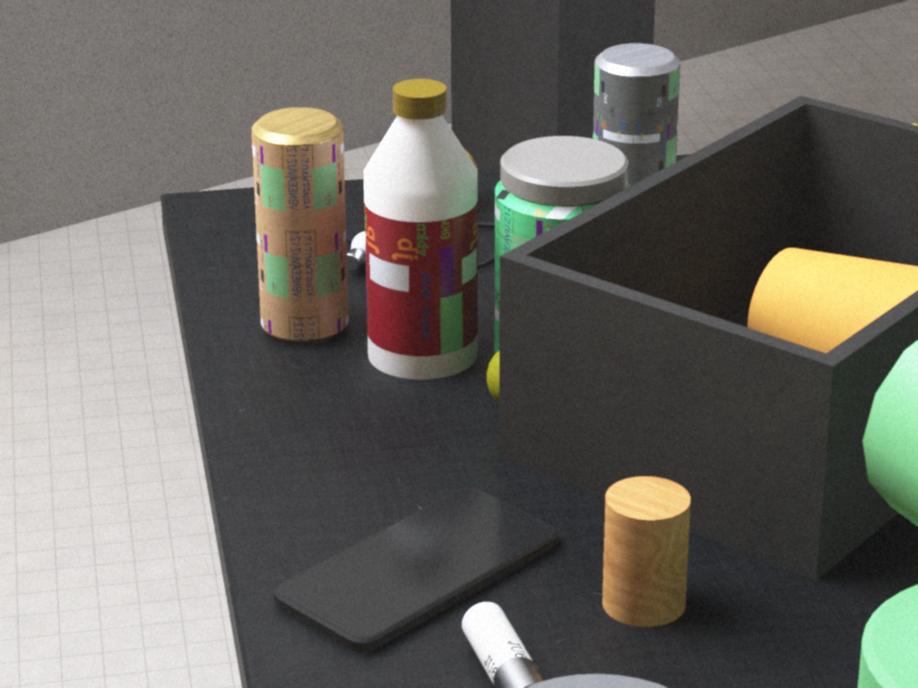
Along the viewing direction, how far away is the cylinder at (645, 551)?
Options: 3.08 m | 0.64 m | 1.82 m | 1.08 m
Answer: 1.08 m
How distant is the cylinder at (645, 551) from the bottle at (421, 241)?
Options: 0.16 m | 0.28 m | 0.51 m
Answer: 0.28 m
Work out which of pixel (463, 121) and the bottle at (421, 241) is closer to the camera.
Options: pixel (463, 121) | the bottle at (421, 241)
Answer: the bottle at (421, 241)
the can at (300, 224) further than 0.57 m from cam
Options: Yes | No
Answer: Yes
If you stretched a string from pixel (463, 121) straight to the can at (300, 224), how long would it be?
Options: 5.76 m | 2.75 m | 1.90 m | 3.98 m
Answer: 1.90 m
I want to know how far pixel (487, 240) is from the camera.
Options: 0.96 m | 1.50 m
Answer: 1.50 m
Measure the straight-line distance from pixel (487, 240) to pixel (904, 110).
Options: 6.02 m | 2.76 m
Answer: 2.76 m
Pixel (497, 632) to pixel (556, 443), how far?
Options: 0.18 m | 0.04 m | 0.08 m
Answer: 0.18 m
